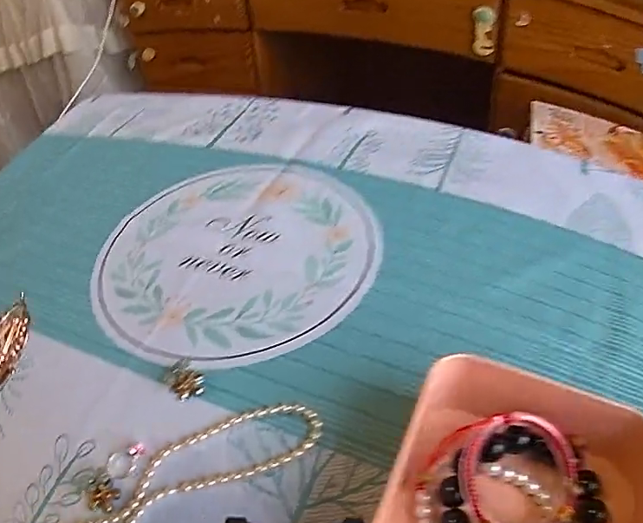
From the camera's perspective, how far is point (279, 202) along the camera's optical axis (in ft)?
1.325

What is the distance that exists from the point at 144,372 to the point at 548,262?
27.4 centimetres

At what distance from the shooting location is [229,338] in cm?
31.0

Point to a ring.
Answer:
[123,461]

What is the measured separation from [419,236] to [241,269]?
0.124 metres

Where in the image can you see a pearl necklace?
(168, 482)

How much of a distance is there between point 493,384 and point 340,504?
0.306 feet

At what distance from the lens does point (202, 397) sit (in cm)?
28.1

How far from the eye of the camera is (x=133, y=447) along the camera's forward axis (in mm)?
256

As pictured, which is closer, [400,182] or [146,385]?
[146,385]

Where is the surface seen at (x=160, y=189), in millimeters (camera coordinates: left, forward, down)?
(133, 433, -65)

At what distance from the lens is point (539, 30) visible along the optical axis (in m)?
0.779

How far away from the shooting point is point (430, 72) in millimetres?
983

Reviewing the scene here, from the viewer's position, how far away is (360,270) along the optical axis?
346 millimetres

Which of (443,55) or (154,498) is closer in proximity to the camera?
(154,498)

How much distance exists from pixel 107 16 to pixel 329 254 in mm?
1164

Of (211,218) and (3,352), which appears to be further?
(211,218)

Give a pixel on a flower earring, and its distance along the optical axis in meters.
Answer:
(185, 376), 0.283 meters

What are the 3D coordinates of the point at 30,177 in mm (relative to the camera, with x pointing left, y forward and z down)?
(292, 486, -102)

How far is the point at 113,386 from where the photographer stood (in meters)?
0.290
